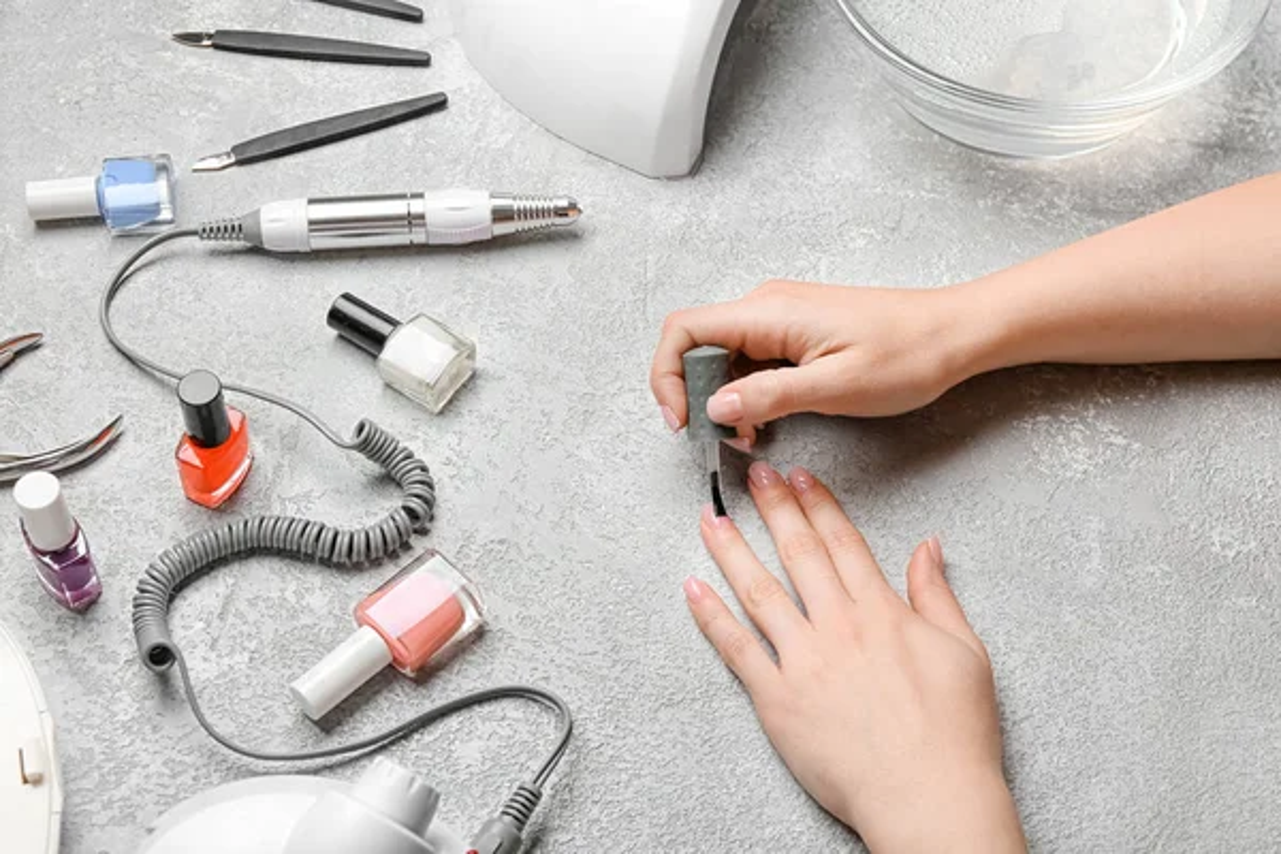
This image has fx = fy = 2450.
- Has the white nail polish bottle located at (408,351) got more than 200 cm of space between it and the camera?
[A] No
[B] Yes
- [A]
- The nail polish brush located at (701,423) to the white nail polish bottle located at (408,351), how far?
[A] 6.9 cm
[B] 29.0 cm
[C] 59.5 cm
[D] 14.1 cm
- [D]
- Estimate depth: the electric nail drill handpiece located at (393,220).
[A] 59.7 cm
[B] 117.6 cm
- [B]
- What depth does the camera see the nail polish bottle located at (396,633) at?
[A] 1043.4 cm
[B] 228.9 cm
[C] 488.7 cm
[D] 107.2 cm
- [D]
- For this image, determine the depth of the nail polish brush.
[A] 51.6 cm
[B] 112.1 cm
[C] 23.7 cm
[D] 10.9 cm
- [B]
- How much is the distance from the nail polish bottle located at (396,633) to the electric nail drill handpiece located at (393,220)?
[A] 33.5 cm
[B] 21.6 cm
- [B]
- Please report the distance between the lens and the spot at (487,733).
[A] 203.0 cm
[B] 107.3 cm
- [B]
